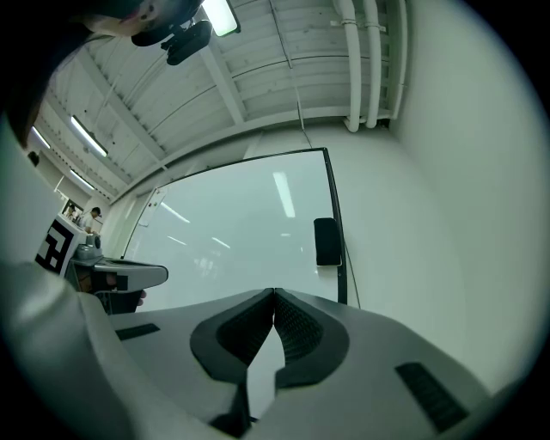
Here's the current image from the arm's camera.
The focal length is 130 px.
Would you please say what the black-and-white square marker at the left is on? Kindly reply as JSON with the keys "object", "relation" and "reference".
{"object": "black-and-white square marker", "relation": "on", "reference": "white panel"}
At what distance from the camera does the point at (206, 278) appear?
About 33.8 cm
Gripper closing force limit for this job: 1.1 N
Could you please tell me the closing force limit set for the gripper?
1.1 N
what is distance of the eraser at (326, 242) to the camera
About 27.9 cm
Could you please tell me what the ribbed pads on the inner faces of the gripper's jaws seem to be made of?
They seem to be made of black rubber or a similar soft plastic.
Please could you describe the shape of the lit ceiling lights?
The lights are long, narrow rectangles.
